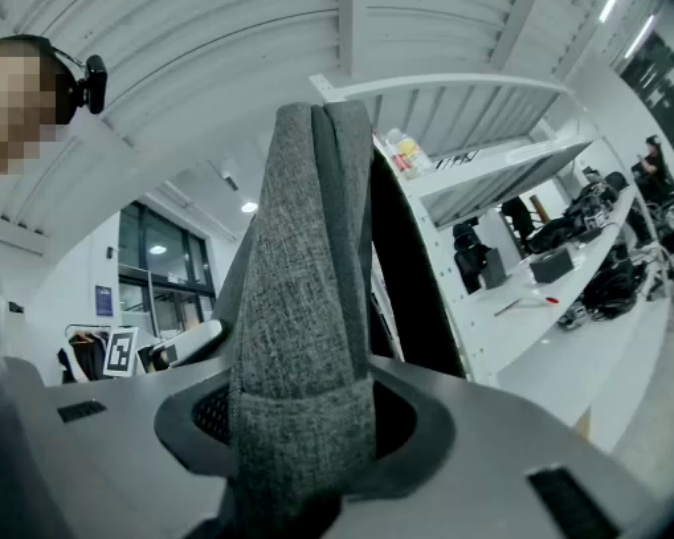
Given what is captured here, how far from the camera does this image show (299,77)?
3.534 feet

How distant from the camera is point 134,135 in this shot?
0.812m

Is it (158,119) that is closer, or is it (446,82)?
(446,82)

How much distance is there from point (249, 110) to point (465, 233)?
2.882 m

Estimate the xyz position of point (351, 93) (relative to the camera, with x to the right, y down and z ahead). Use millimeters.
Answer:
(64, -553, 499)

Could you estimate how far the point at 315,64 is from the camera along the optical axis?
1.019 metres

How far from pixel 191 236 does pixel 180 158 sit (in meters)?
3.827

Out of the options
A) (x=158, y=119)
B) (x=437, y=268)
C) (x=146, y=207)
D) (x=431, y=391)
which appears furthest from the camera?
(x=146, y=207)

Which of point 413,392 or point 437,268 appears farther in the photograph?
point 437,268

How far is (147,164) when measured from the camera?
3.360ft

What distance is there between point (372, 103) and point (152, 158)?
1641 mm

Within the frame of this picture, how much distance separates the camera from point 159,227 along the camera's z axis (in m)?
3.251

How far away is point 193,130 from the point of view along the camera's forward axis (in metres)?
1.053

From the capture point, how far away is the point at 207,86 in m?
0.838

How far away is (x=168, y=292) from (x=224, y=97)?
12.981ft

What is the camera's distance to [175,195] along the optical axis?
114.63 inches

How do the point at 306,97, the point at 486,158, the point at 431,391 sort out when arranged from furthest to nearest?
1. the point at 306,97
2. the point at 486,158
3. the point at 431,391

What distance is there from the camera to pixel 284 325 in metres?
0.070

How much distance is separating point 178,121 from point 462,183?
174.2 cm

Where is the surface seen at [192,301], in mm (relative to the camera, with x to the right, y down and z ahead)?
(-3258, 814, 3894)

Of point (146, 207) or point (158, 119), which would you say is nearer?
point (158, 119)

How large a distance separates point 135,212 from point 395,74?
15.706ft

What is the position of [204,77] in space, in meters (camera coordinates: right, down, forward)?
(-0.827, -1.238, 0.771)
